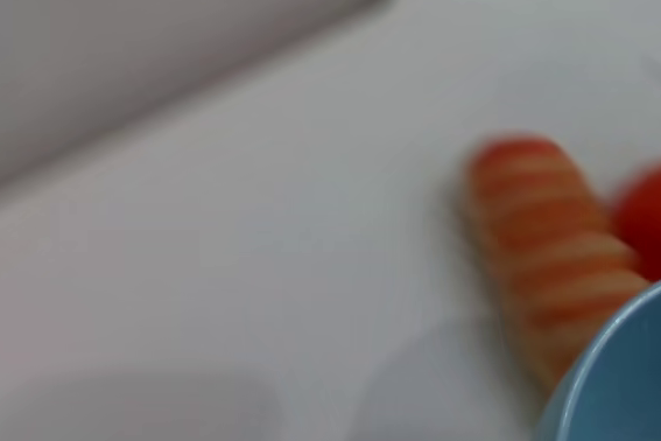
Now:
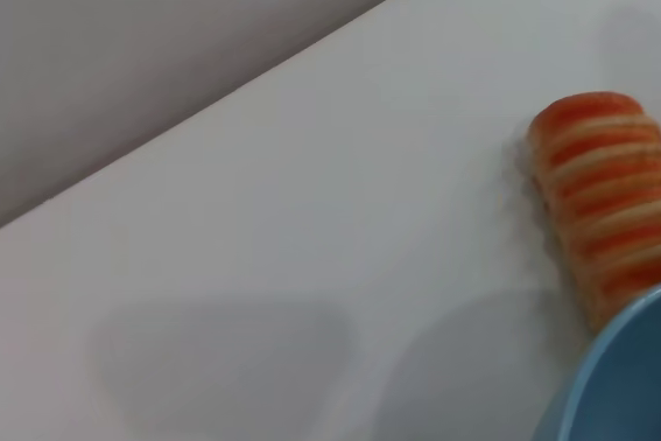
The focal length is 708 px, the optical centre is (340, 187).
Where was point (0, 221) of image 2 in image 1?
out of view
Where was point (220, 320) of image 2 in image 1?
[116, 321]
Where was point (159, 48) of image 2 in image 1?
[69, 42]
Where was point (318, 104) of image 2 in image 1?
[233, 113]
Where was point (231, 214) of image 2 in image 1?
[135, 214]
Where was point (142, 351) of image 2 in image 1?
[27, 351]
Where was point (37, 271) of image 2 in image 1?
out of view
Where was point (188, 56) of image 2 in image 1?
[99, 55]
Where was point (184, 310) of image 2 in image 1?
[77, 310]
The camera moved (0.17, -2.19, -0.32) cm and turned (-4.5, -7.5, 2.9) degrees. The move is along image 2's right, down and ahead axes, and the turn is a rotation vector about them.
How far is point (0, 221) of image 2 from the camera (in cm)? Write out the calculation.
In image 1: out of view, so can't triangulate
Depth ≈ 36.0 cm
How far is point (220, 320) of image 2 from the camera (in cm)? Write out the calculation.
In image 1: (116, 321)
Lens distortion: small
With the camera's turn undone = (116, 321) rotated by (4.5, 7.5, -2.9) degrees = (222, 269)
Shift in y = 269 - 320 = -51 px
Pixels from centre = 269 - 187 = 82 px
Depth = (focal length · move down - pixels from centre · move ahead) / shift = (708 · (-2.19) - 82 · (-0.32)) / (-51) = (-1550.52 - (-26.24)) / (-51) = -1524.28 / (-51) = 29.9 cm
